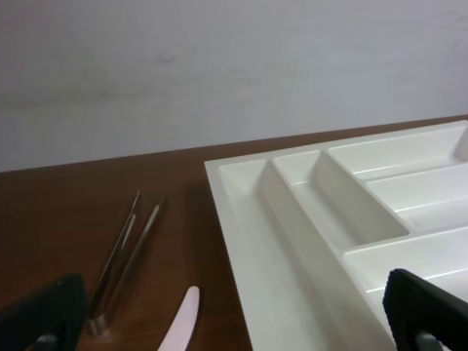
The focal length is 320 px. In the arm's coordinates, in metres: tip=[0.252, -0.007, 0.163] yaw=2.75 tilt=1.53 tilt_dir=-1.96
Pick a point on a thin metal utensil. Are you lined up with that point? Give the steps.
Thin metal utensil: pixel (97, 303)
Going straight down, the gripper lands: below the picture
Offset right in the picture ≈ -0.154 m
Offset up in the picture ≈ 0.146 m
Picture right, in the arm's axes = (cos(yaw), sin(yaw)) = (cos(2.75), sin(2.75)) = (-0.924, 0.382)
Picture up, in the arm's axes = (-sin(yaw), cos(yaw)) = (-0.382, -0.924)
Move = offset right × picture right + offset up × picture up = -0.154 × (-0.924, 0.382) + 0.146 × (-0.382, -0.924) = (0.087, -0.194) m
Target = tip + move = (0.252, -0.007) + (0.087, -0.194) = (0.339, -0.201) m
Distance to move = √(0.087² + (-0.194)²) = 0.213 m
Lined up (within 0.02 m)? 0.213 ≥ 0.02, so no
